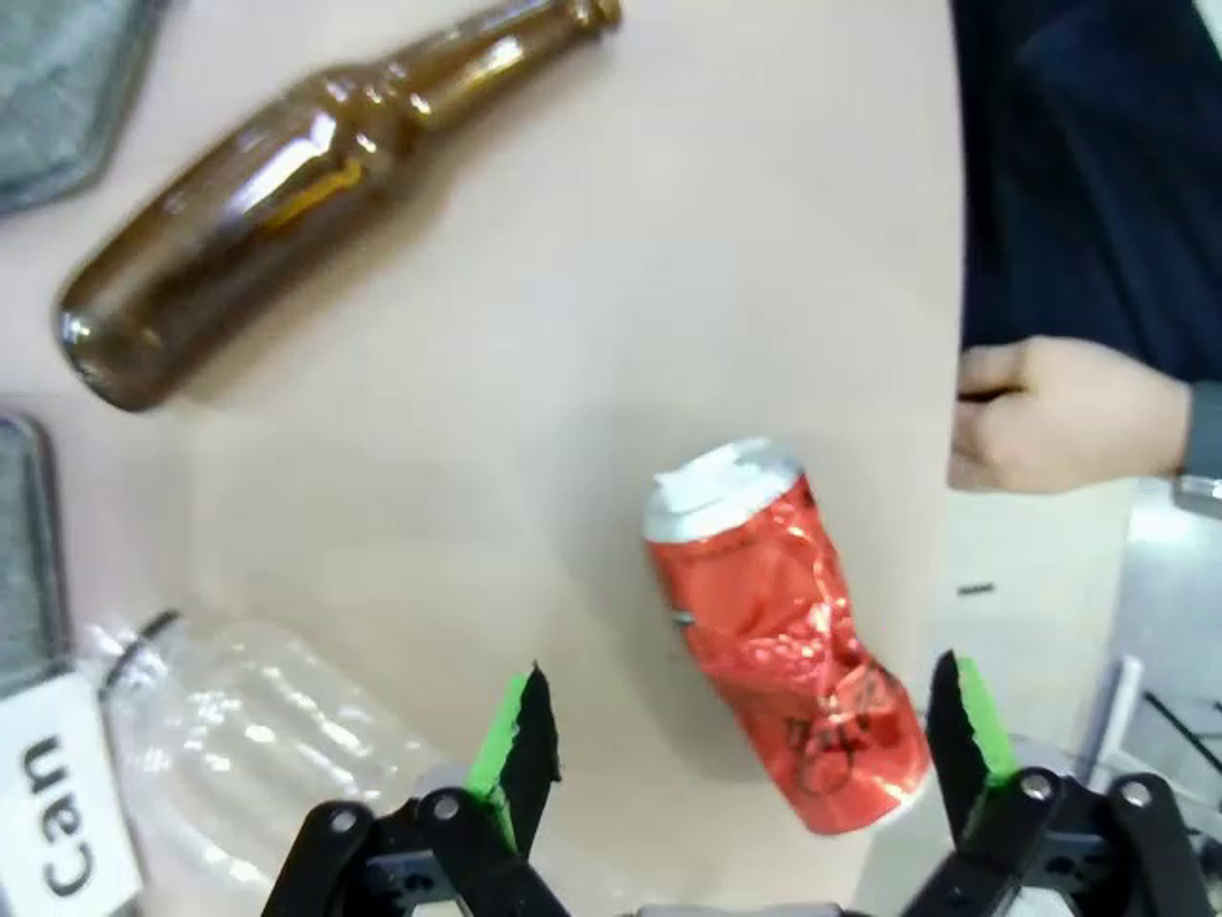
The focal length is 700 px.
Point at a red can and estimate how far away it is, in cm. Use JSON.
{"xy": [739, 545], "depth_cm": 18.0}
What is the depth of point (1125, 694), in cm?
119.0
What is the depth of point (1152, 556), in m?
1.203
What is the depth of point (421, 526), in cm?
21.8
